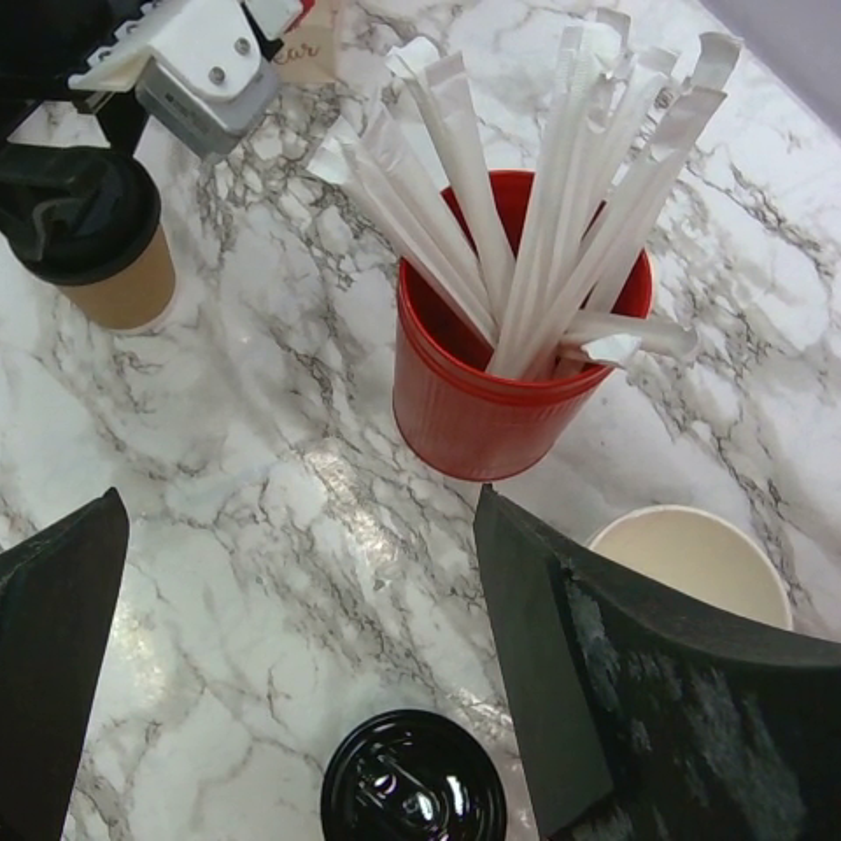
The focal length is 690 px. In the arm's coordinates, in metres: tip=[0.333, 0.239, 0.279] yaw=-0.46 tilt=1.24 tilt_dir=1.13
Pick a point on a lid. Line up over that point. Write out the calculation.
Lid: pixel (410, 778)
Spot straight below the gripper: (344, 624)
Error right in the image ≈ 0.033 m
Error up in the image ≈ -0.078 m
Image right, in the arm's axes = (cos(yaw), sin(yaw)) = (cos(-0.46), sin(-0.46)) = (0.896, -0.444)
Image up, in the arm's axes = (-sin(yaw), cos(yaw)) = (0.444, 0.896)
Move = error right * image right + error up * image up = 0.033 * (0.896, -0.444) + (-0.078) * (0.444, 0.896) = (-0.005, -0.085) m
Target = tip + move = (0.333, 0.239) + (-0.005, -0.085) = (0.328, 0.154) m
Distance to move = sqrt((-0.005)^2 + (-0.085)^2) = 0.085 m
Already lined up (within 0.02 m)? 0.085 >= 0.02, so no
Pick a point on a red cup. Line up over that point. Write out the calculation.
Red cup: pixel (475, 424)
Spot straight below the gripper: (344, 624)
Error right in the image ≈ 0.068 m
Error up in the image ≈ 0.082 m
Image right, in the arm's axes = (cos(yaw), sin(yaw)) = (cos(-0.46), sin(-0.46)) = (0.896, -0.444)
Image up, in the arm's axes = (-sin(yaw), cos(yaw)) = (0.444, 0.896)
Move = error right * image right + error up * image up = 0.068 * (0.896, -0.444) + 0.082 * (0.444, 0.896) = (0.097, 0.043) m
Target = tip + move = (0.333, 0.239) + (0.097, 0.043) = (0.430, 0.282) m
Distance to move = sqrt(0.097^2 + 0.043^2) = 0.106 m
Already lined up (within 0.02 m)? 0.106 >= 0.02, so no
